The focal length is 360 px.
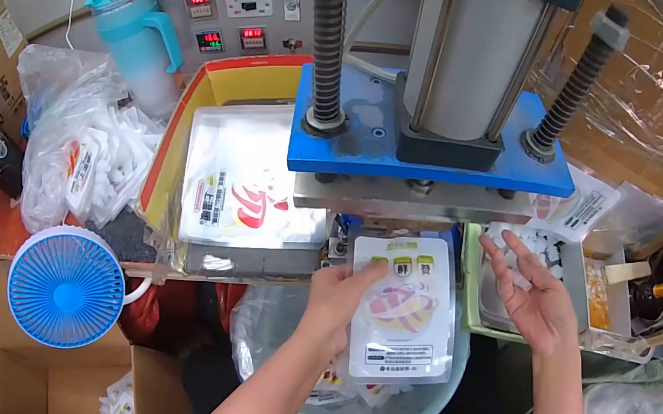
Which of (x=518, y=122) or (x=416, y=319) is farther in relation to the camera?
(x=416, y=319)

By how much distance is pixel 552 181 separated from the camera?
0.851 ft

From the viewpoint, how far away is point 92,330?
39.6 centimetres

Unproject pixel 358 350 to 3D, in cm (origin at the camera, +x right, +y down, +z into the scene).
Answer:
(3.0, 15.4, 36.9)

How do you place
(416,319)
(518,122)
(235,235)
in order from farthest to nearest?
1. (235,235)
2. (416,319)
3. (518,122)

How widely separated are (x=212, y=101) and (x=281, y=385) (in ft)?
1.634

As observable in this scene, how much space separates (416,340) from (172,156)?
1.337 feet

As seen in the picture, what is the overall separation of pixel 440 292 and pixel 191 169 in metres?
0.358

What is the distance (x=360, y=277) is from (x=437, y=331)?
11.1cm

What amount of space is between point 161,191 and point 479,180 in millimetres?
383

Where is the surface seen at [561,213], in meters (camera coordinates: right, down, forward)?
(0.300, -0.001, 0.406)

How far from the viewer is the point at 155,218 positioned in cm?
42.6

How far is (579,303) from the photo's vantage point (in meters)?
0.392

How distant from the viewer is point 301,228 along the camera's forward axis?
1.669ft

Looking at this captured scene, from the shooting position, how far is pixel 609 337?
0.362 metres

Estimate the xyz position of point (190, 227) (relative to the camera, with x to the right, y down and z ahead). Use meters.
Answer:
(-0.179, 0.022, 0.436)

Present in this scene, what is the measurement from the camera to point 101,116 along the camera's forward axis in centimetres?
51.2

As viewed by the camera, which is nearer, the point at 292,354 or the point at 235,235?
the point at 292,354

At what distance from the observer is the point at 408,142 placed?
243 millimetres

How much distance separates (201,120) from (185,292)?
0.618m

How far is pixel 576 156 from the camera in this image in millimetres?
352

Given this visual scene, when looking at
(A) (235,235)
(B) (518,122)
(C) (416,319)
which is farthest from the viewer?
(A) (235,235)
